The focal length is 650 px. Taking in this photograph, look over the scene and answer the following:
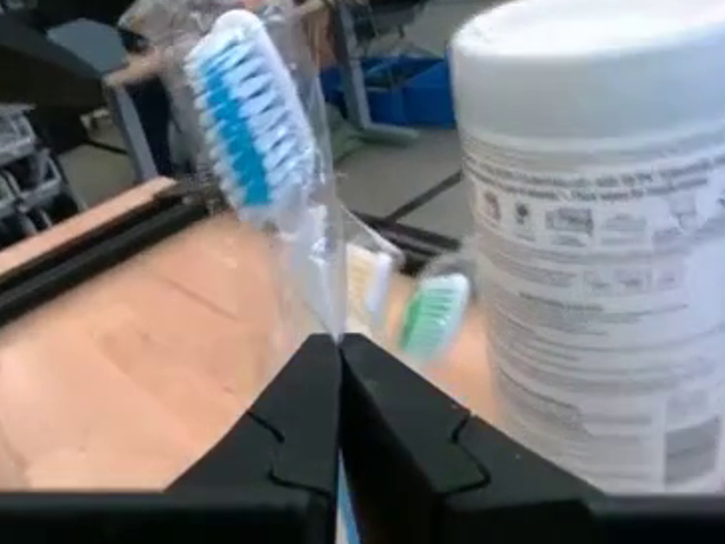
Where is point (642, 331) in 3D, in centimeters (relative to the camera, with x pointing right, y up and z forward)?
(9.9, -2.1, 24.8)

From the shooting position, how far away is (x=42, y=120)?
1974 millimetres

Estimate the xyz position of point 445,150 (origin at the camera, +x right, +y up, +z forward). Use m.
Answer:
(0.358, 0.545, 2.953)

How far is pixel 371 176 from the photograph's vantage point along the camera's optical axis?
2841 mm

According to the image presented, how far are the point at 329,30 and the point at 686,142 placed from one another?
3086mm

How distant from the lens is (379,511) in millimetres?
81

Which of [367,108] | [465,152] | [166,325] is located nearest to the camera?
[465,152]

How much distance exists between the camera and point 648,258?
0.23 metres

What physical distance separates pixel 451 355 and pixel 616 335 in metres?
0.18

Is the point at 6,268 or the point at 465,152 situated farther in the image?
the point at 6,268

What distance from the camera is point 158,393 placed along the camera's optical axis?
43.6 cm

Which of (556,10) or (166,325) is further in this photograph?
(166,325)

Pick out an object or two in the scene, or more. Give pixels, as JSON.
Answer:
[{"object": "wrapped blue toothbrush", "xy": [238, 124]}]

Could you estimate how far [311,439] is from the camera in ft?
0.23

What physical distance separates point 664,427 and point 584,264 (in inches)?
3.30

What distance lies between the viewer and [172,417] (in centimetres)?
41.3

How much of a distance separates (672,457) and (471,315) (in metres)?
0.19

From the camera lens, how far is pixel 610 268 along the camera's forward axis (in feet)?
0.77
